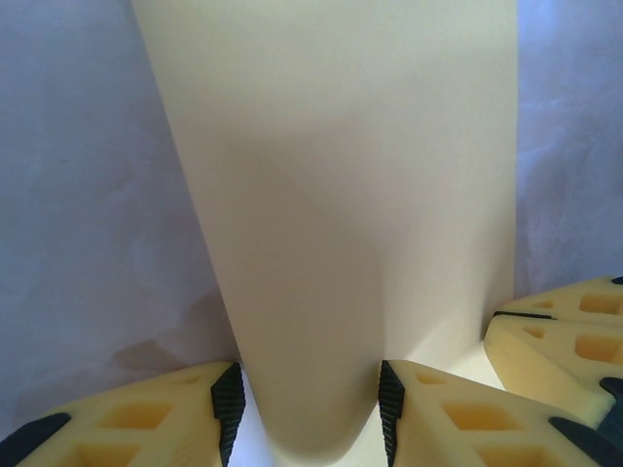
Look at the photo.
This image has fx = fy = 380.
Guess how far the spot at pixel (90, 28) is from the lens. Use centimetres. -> about 6.2 centimetres
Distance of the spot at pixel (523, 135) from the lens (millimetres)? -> about 108 millimetres
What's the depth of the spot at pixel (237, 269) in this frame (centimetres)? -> about 8.3 centimetres
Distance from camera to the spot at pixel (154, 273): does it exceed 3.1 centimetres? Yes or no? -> yes
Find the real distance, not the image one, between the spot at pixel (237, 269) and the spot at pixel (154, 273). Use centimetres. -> about 1.7 centimetres
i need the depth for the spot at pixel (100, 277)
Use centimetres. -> about 7.3 centimetres
